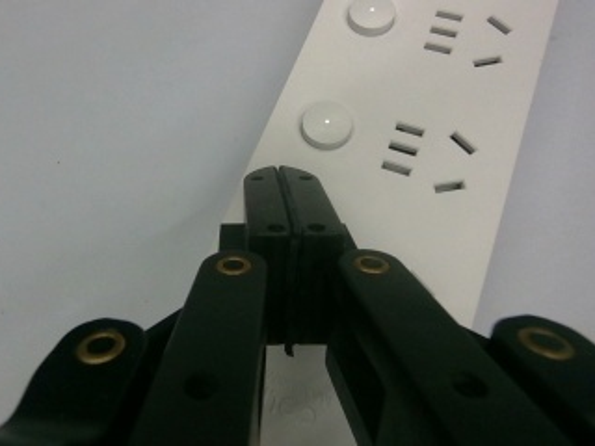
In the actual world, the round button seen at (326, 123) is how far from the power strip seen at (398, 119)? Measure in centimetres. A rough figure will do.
Best guess: 2 cm.
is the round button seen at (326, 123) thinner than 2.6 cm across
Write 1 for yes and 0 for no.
1
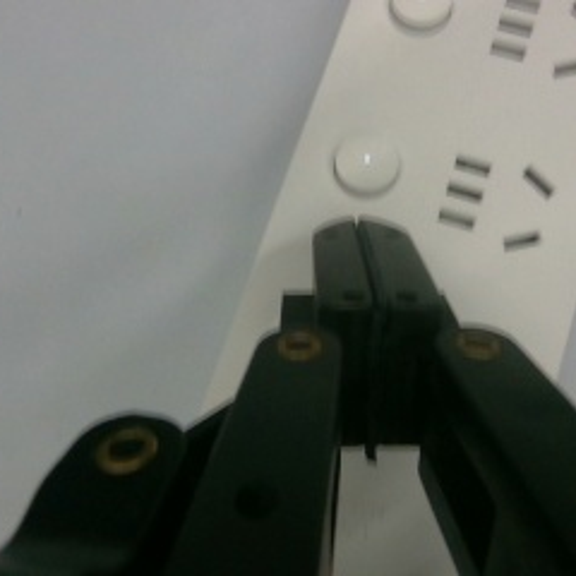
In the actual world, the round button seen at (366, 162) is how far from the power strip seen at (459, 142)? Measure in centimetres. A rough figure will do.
Best guess: 2 cm.
